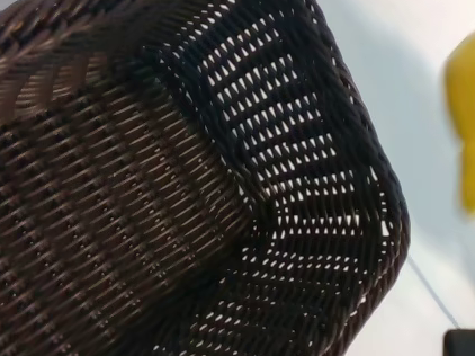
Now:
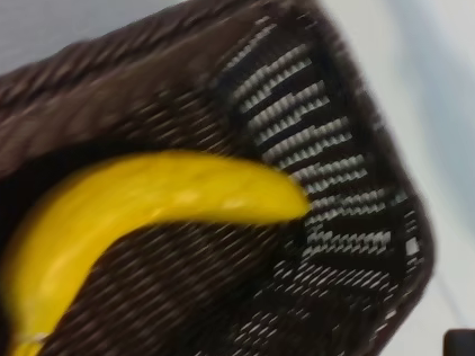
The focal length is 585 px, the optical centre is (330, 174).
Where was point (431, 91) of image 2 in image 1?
[400, 75]
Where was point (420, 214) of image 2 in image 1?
[391, 196]
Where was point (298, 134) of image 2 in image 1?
[263, 113]
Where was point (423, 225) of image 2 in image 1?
[394, 207]
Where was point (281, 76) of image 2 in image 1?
[249, 49]
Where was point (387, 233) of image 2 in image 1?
[359, 217]
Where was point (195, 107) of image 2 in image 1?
[156, 81]
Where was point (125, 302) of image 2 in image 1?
[77, 290]
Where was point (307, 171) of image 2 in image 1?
[272, 152]
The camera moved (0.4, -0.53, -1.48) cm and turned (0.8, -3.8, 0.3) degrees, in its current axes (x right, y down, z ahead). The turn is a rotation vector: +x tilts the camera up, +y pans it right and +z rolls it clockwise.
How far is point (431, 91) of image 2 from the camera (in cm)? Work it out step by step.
Match in image 1: (400, 75)
Lens distortion: small
Corrected for the turn = (400, 75) rotated by (-0.8, 3.8, -0.3) degrees = (439, 82)
Shift in y = 82 − 91 = -9 px, too small to triangulate
Estimated depth ≈ 49.7 cm
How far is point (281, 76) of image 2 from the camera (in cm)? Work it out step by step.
Match in image 1: (249, 49)
Lens distortion: small
Corrected for the turn = (249, 49) rotated by (-0.8, 3.8, -0.3) degrees = (288, 59)
Shift in y = 59 − 76 = -17 px
Pixels from centre = 59 − 174 = -115 px
Depth = (focal length × move down − pixels from centre × move ahead) ÷ shift = (585 × (-0.53) − (-115) × (-1.48)) ÷ (-17) = (-310.05 − 170.2) ÷ (-17) = -480.25 ÷ (-17) = 28.2 cm
